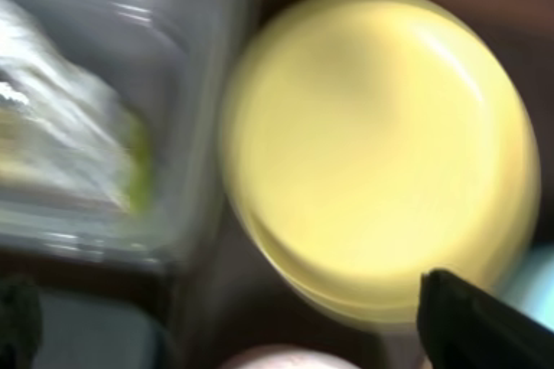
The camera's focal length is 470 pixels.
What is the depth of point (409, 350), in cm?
28.0
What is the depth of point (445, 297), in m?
0.085
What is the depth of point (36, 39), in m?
0.235
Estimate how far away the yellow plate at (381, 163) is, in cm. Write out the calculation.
Physical span ≈ 18.4 cm
Opposite edges: (238, 213), (515, 91)
Span in pixels = √((515 - 238)² + (213 - 91)²) = 303 px
Depth = focal length · physical span / span in pixels = 470 · 18.4 / 303 = 28.5 cm
